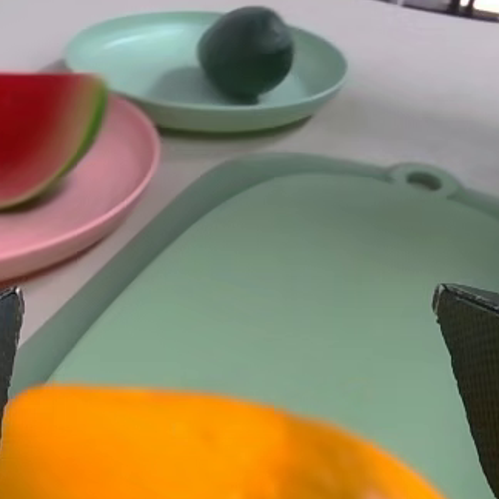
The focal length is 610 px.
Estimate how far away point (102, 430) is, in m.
0.12
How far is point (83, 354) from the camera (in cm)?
21.2
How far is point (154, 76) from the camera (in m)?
0.44
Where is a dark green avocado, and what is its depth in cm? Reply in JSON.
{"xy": [244, 51], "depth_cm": 37.8}
